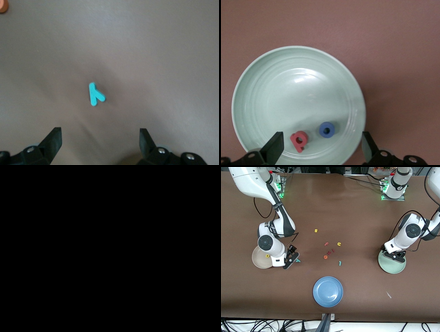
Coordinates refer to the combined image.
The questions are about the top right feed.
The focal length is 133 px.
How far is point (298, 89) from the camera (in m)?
0.210
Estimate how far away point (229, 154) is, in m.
0.231
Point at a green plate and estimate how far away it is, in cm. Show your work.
Position in the image: (265, 86)
Opposite edges: (231, 105), (364, 105)
Size in pixels = 364 − 231 = 133 px
Real size ≈ 19.4 cm
Depth = focal length × real size ÷ size in pixels = 133 × 19.4 ÷ 133 = 19.4 cm
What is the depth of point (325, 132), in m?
0.211
